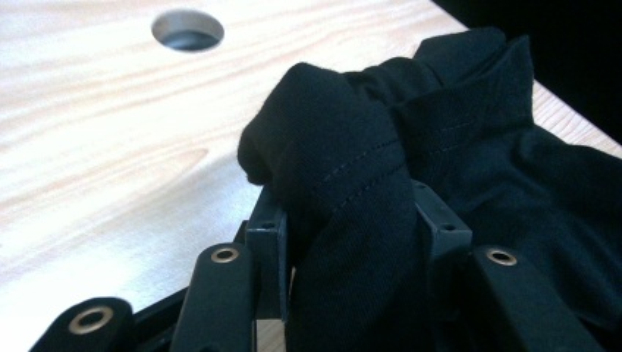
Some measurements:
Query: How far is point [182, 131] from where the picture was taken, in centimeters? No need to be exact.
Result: The depth is 18cm.
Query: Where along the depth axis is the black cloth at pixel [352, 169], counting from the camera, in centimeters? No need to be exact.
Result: 7cm from the camera.
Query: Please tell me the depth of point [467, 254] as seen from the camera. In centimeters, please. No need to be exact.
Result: Approximately 7cm.
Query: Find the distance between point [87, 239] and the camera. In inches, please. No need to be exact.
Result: Point [87, 239] sits about 6in away.
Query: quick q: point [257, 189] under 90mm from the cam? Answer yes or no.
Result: No.
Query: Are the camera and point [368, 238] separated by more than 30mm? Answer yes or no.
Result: Yes.
